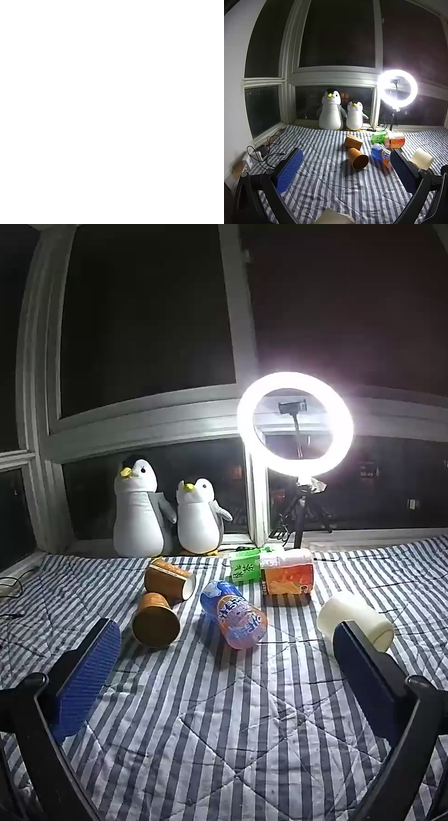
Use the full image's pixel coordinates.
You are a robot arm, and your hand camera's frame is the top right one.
| pixel (435, 133) vs the bed located at (329, 181) nearer camera | the bed located at (329, 181) |
| pixel (377, 118) depth value | 784 mm |
| pixel (353, 166) depth estimate | 373 mm |
| depth to pixel (384, 184) | 283 mm |
| nearer item, pixel (404, 170) vs pixel (389, 54) | pixel (404, 170) |
| pixel (362, 64) distance from viewpoint | 714 mm |
